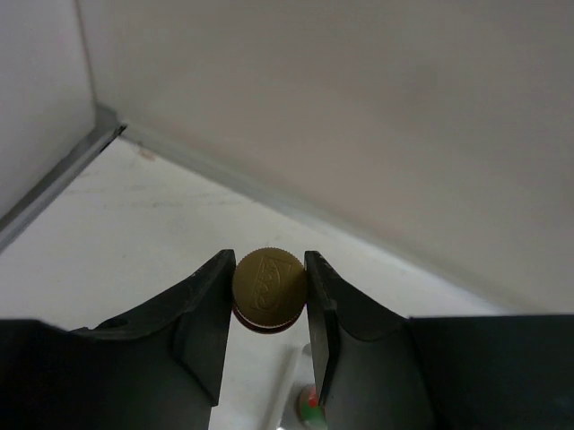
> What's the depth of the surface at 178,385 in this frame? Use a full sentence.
The camera sees the surface at 178,385 at a depth of 7.4 centimetres.
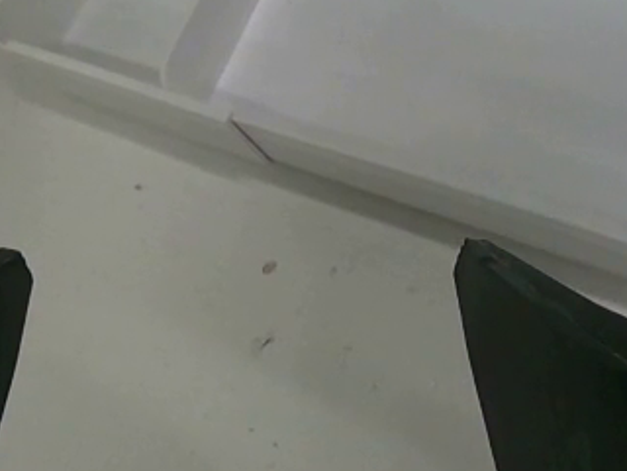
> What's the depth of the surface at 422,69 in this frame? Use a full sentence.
The camera sees the surface at 422,69 at a depth of 28.6 centimetres.
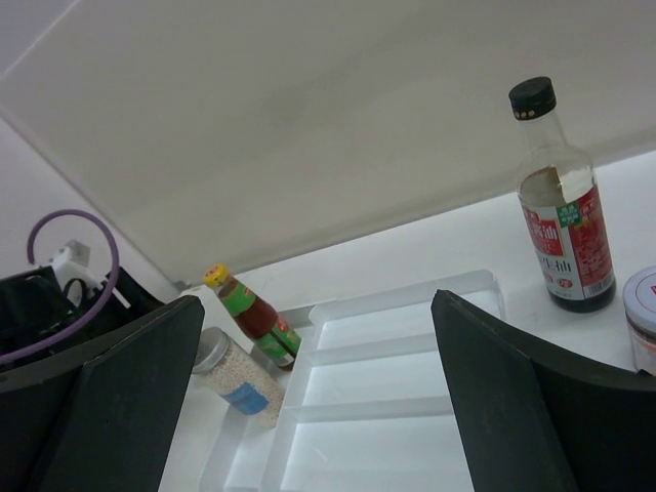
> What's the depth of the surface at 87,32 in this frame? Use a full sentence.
The camera sees the surface at 87,32 at a depth of 63.1 centimetres.
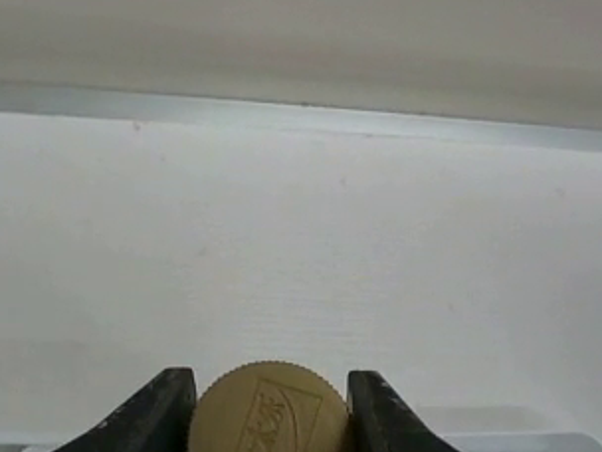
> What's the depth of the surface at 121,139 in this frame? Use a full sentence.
The camera sees the surface at 121,139 at a depth of 42.3 centimetres.
